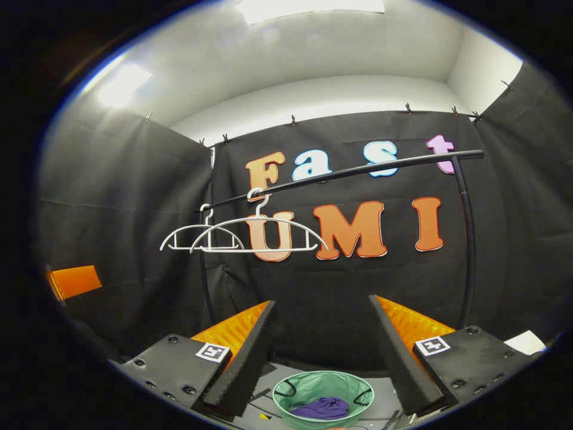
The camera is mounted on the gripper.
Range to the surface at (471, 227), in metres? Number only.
0.220
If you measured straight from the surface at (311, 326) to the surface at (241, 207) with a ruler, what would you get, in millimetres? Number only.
992
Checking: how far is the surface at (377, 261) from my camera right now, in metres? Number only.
0.871
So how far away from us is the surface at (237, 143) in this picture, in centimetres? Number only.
141.7
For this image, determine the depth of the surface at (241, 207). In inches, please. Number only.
51.3
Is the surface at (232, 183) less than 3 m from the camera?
yep
